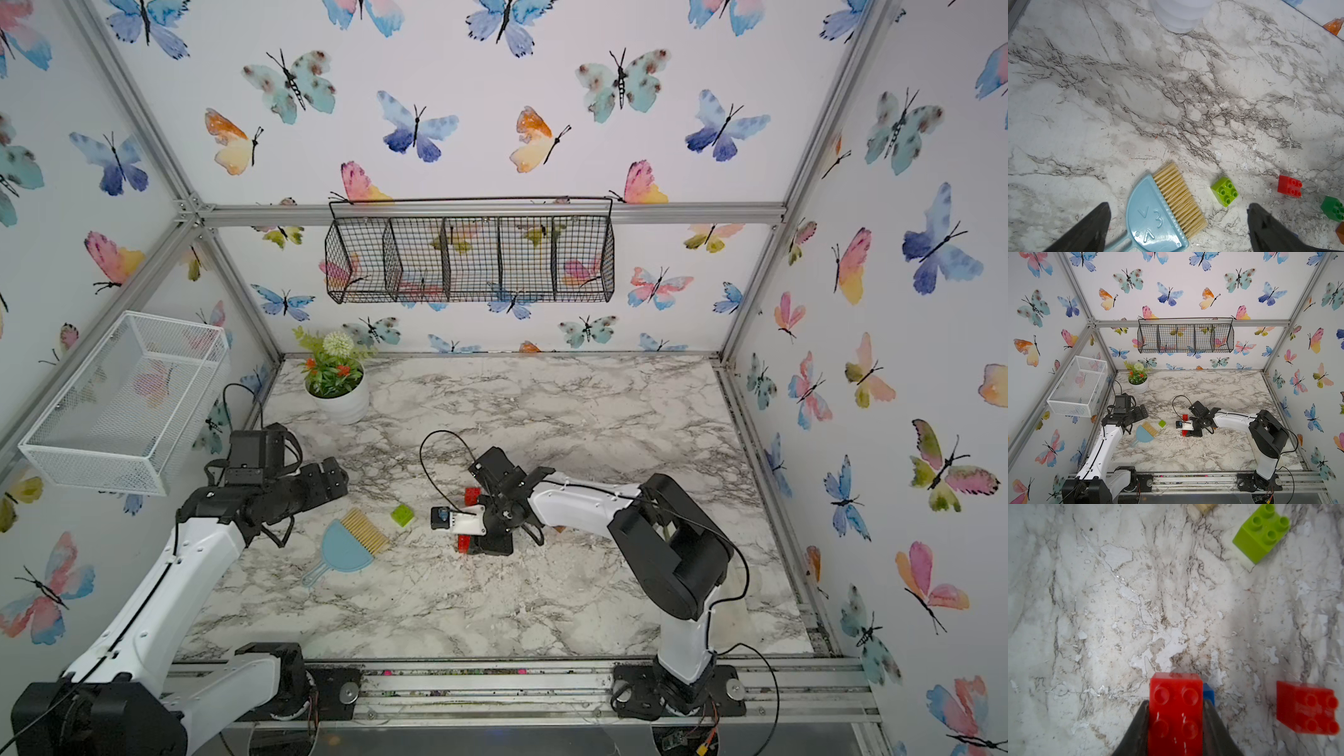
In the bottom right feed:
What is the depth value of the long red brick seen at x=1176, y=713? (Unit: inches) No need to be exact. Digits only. 3
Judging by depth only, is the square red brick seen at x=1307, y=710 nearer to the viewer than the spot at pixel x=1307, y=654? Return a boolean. True
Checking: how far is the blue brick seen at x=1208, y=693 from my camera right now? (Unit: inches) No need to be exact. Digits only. 4
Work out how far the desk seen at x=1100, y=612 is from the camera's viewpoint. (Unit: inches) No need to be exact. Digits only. 5
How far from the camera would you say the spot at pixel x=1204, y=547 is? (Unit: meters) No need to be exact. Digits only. 0.14
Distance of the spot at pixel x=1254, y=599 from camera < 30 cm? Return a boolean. True
